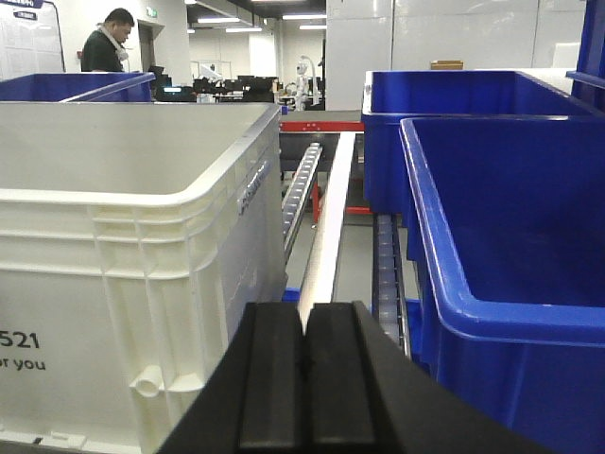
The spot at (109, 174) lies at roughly 0.60m from the camera.
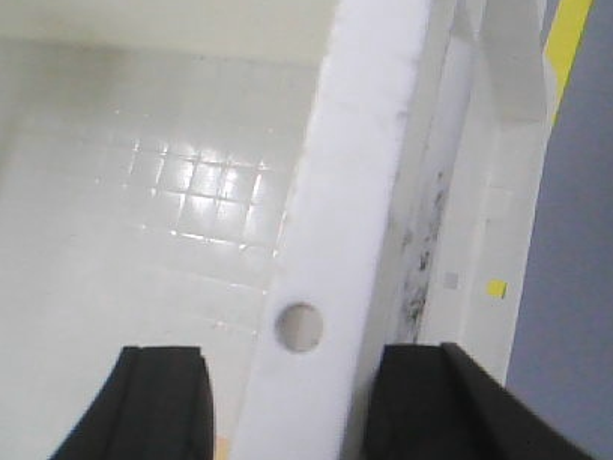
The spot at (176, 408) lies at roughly 0.09m from the camera.
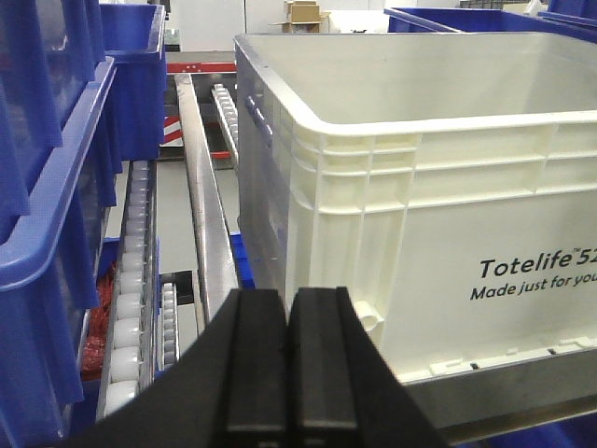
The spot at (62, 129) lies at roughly 0.37m from the camera.
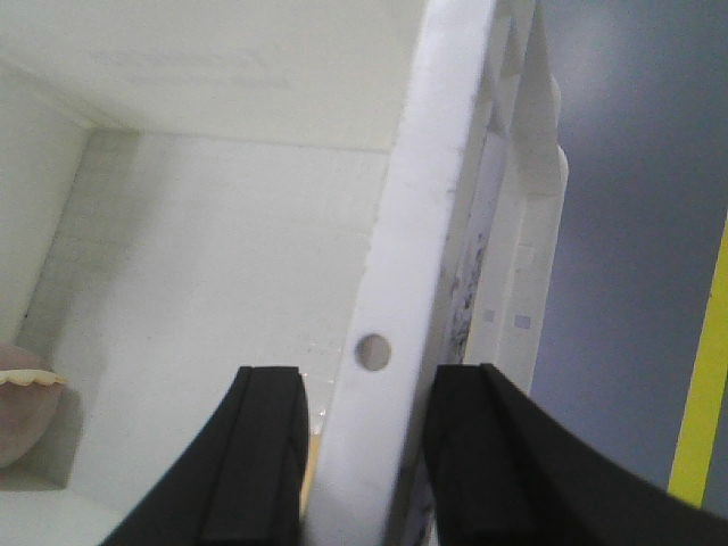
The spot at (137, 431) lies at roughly 0.36m from the camera.
